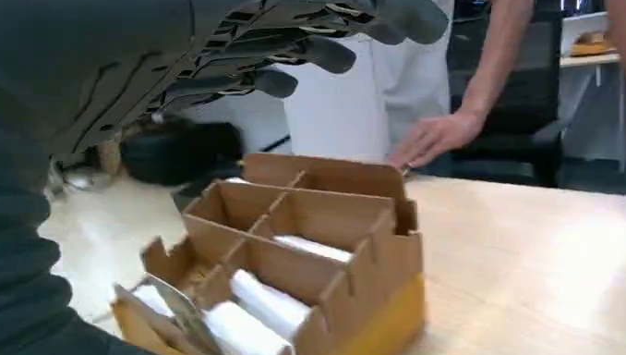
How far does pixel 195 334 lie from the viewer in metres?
0.234

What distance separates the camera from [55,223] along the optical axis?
0.769 metres

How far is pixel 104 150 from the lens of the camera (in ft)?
3.642

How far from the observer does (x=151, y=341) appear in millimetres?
297

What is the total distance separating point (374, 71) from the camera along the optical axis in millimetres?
638

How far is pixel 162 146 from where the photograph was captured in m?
0.881

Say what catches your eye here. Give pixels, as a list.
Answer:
- cardboard box [313,266]
